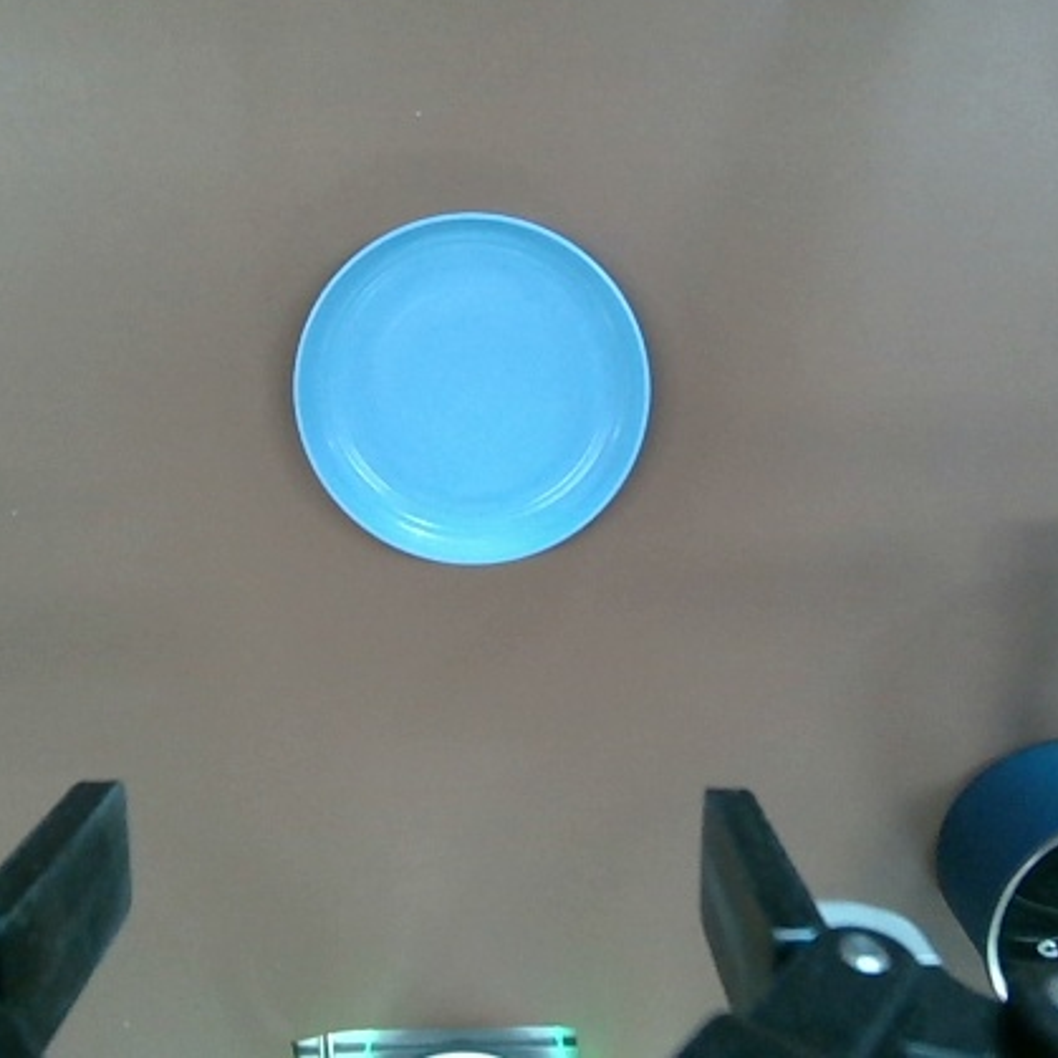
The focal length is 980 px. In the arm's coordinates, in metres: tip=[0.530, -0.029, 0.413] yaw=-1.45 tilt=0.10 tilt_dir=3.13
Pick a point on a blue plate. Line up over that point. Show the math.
Blue plate: at (470, 392)
Going straight down, the gripper lands at: (471, 410)
Error right in the picture ≈ -0.001 m
Error up in the picture ≈ 0.010 m
Picture right, in the arm's axes = (cos(yaw), sin(yaw)) = (cos(-1.45), sin(-1.45)) = (0.121, -0.993)
Picture up, in the arm's axes = (-sin(yaw), cos(yaw)) = (0.993, 0.121)
Move = error right × picture right + error up × picture up = -0.001 × (0.121, -0.993) + 0.010 × (0.993, 0.121) = (0.010, 0.002) m
Target = tip + move = (0.530, -0.029) + (0.010, 0.002) = (0.540, -0.027) m
Distance to move = √(0.010² + 0.002²) = 0.010 m
Already lined up (within 0.02 m)? 0.010 < 0.02, so yes
